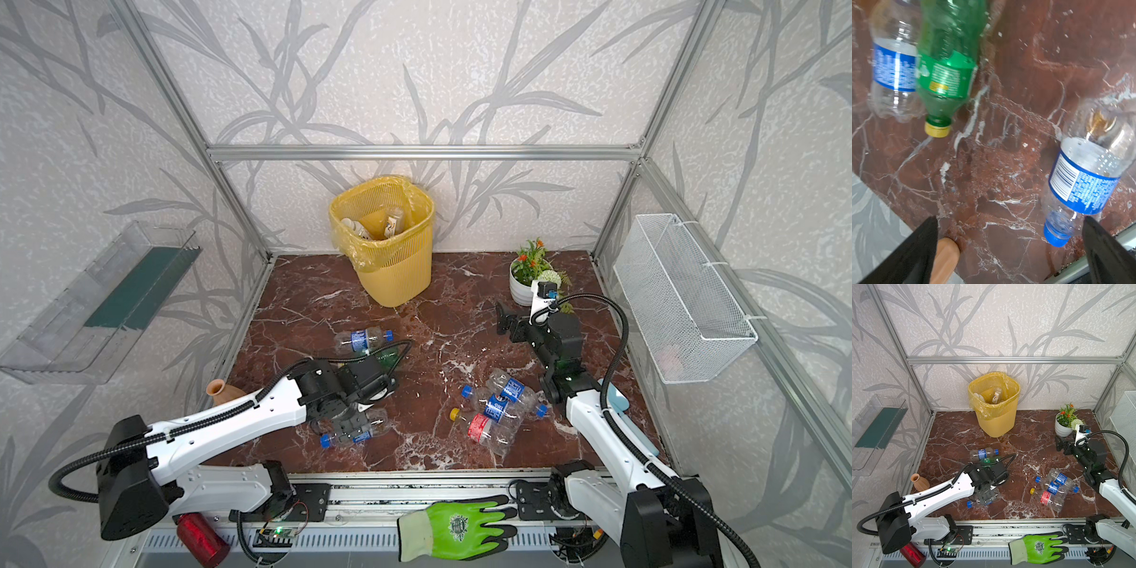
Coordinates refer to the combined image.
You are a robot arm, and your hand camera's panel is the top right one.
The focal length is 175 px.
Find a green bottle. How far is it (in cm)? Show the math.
Pixel: (950, 54)
Edge pixels: (918, 53), (977, 57)
Size in pixels = sqrt((977 - 918)^2 + (57 - 53)^2) = 59 px
True size: about 5.6 cm
Distance from the camera = focal length * true size / size in pixels = 175 * 5.6 / 59 = 16.6 cm
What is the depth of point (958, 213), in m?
0.32
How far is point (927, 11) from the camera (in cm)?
15.9
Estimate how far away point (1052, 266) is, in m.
0.27
